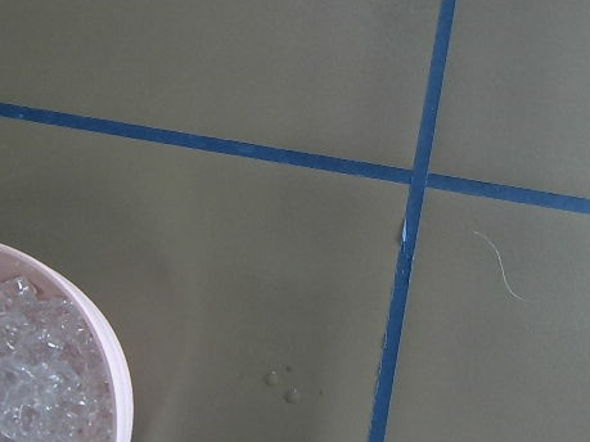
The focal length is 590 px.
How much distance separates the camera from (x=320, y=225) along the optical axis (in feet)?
1.33

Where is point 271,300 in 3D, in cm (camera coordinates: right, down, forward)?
(-1.5, 5.3, 40.2)

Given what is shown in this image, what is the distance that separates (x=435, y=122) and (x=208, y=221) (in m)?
0.17

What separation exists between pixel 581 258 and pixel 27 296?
357 mm

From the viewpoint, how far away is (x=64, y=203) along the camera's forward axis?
0.43m

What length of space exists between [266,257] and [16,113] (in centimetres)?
21.4

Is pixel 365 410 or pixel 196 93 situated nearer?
pixel 365 410

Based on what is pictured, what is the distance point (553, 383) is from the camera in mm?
377

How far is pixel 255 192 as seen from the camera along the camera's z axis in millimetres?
414

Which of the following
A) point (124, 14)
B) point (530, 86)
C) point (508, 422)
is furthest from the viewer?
point (124, 14)

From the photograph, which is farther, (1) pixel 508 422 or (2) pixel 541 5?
(2) pixel 541 5

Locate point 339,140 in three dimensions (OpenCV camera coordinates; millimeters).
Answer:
(31, -56, 412)

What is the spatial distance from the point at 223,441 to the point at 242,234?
13.5 centimetres

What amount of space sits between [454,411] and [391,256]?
10.6 centimetres

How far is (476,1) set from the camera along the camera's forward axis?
416 millimetres

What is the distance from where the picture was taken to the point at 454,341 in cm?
38.7

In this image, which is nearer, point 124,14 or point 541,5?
point 541,5

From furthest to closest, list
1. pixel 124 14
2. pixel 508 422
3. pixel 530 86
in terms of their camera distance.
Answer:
pixel 124 14 > pixel 530 86 > pixel 508 422

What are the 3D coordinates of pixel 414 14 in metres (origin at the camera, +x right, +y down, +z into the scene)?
(0.086, -0.149, 0.419)

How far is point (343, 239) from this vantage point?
0.40 m

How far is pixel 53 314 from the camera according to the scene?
38.0cm

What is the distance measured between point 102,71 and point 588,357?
388 millimetres

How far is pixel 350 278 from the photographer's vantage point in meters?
0.40
